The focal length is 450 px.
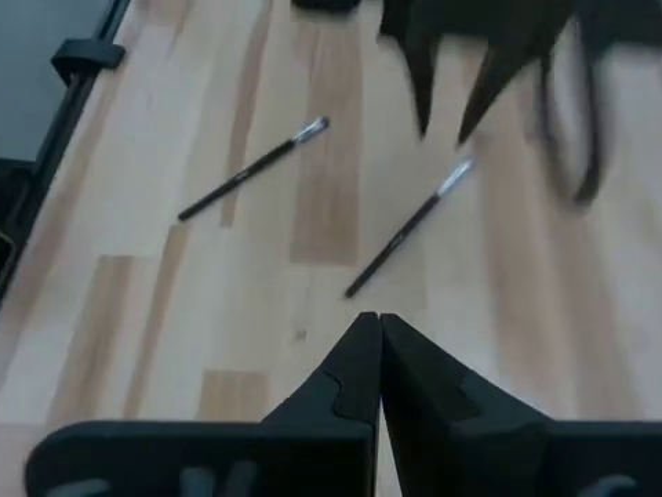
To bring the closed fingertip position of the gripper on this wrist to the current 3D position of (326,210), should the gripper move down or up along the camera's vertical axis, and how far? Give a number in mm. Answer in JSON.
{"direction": "up", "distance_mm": 46}

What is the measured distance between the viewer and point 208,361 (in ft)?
0.896

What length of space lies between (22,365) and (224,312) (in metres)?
0.124

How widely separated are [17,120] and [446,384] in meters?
0.425

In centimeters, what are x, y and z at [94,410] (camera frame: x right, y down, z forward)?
(-13.8, 9.4, 25.9)

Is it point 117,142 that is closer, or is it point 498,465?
point 498,465

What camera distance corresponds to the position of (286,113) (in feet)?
1.212

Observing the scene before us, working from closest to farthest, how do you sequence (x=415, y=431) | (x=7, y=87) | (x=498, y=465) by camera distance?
(x=498, y=465) < (x=415, y=431) < (x=7, y=87)

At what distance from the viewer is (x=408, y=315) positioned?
28.7 cm

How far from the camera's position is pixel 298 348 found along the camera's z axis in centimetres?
27.7

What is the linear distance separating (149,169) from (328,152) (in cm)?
13.8

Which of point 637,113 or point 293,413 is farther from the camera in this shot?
point 637,113

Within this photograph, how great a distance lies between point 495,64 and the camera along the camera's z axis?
23.3 centimetres

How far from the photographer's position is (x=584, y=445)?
3.5cm

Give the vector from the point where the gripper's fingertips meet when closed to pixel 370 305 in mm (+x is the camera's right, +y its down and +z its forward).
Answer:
(14, 18, 181)

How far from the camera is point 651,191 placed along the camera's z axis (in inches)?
13.07

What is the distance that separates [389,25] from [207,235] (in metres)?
0.179

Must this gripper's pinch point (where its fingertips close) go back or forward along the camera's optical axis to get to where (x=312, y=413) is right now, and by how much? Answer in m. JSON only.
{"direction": "back", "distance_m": 0.049}

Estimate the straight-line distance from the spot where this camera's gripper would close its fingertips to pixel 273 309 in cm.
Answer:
18.7

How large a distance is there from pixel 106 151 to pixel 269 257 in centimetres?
16.3

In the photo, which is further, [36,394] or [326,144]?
[326,144]

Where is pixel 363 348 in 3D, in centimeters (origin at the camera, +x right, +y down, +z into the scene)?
(0.6, 1.9, 8.3)

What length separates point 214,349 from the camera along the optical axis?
27.6 cm

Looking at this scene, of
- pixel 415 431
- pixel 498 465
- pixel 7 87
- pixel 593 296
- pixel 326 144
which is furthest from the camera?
pixel 7 87

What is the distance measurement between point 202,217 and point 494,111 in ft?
0.824

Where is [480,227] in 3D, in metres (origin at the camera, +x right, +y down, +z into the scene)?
(0.106, -0.015, 0.318)

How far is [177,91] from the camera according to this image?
1.252 ft
